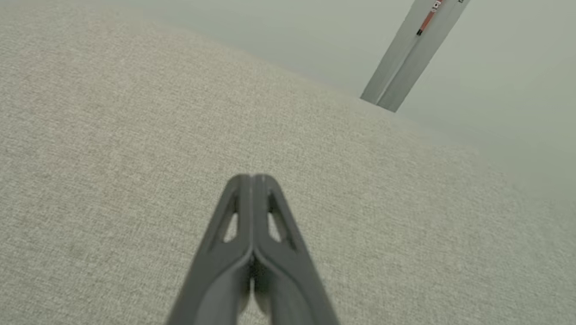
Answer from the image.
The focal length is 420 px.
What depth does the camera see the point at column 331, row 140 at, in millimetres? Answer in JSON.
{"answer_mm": 364}
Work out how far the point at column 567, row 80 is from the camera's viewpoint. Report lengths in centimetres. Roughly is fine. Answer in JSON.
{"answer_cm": 77}
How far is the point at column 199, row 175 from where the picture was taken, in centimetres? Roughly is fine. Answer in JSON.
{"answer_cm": 27}
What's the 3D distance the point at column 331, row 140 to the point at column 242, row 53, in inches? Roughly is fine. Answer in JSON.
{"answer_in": 7}
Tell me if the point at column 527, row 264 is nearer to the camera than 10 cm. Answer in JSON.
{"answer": false}
